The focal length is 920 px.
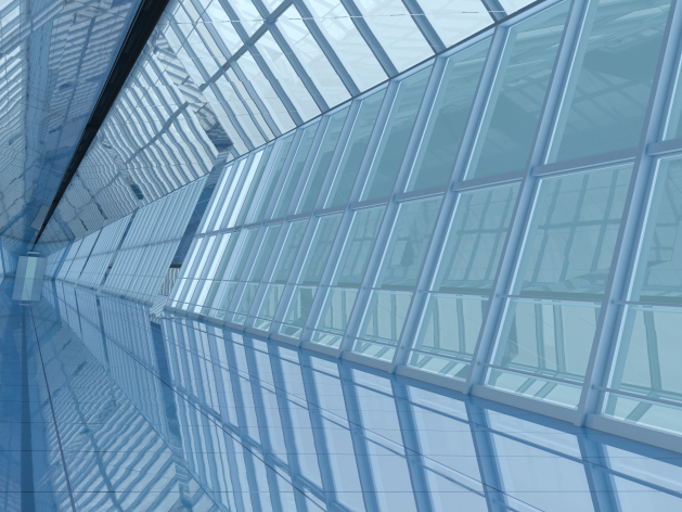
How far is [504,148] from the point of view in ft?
123

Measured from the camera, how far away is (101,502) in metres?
4.14

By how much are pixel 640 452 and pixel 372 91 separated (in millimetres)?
11276

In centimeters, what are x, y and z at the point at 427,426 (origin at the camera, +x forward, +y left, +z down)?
(707, -62, 115)

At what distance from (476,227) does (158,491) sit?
3117 cm

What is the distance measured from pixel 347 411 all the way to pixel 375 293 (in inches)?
935

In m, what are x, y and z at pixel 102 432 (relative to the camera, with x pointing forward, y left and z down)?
(5.88, 1.39, 0.98)

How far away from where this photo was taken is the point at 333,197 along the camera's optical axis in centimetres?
3347

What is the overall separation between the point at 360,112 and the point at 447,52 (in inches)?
889

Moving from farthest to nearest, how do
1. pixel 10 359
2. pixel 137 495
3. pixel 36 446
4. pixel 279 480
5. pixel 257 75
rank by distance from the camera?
pixel 257 75
pixel 10 359
pixel 36 446
pixel 279 480
pixel 137 495

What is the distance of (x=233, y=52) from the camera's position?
12.0 m

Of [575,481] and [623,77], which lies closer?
[575,481]

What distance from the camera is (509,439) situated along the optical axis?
6.70m

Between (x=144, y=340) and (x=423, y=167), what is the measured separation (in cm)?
2127

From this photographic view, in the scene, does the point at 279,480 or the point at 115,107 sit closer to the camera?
the point at 279,480

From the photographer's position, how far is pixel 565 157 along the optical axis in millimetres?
39546

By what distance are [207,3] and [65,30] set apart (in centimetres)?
264

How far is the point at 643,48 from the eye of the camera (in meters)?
43.9

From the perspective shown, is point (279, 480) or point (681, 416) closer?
point (279, 480)

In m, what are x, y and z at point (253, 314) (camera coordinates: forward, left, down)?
(19.17, 1.73, 1.05)

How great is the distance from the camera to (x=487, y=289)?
3492 cm

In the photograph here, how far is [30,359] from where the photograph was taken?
10.1m

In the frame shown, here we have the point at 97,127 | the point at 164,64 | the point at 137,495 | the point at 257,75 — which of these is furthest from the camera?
the point at 97,127
